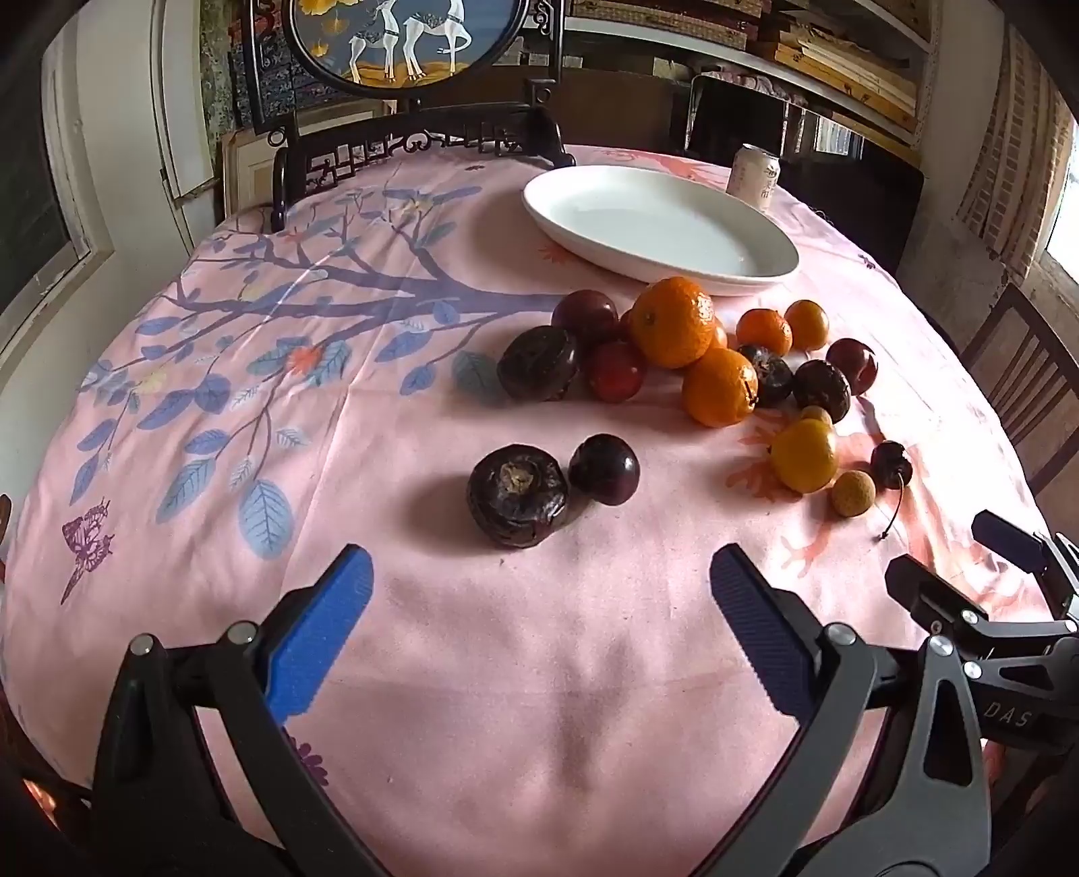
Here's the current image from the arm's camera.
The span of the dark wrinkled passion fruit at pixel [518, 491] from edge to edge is 39 mm.
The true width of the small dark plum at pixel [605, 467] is 28 mm.
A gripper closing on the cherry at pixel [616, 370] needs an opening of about 31 mm.
